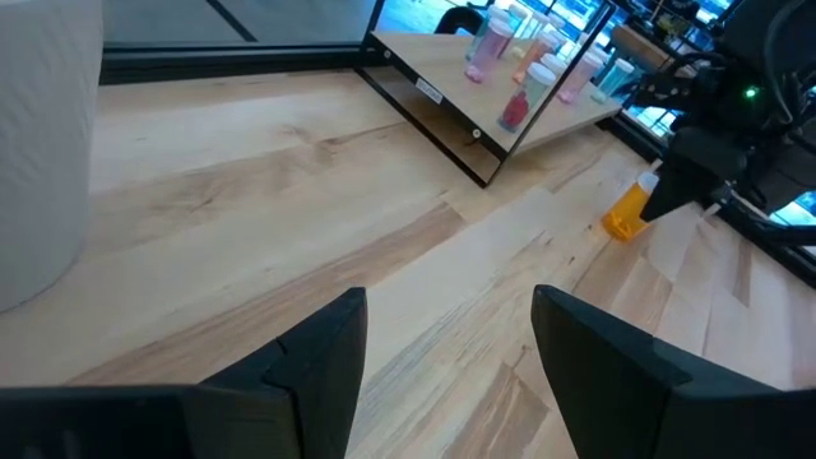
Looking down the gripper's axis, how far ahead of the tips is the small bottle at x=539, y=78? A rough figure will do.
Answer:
0.30 m
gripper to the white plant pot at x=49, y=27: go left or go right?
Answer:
left
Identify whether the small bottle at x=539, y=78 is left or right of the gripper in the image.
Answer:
right
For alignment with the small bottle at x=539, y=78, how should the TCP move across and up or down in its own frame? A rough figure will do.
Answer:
0.10 m right, 0.06 m up
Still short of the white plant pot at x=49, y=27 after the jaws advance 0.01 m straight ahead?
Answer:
yep
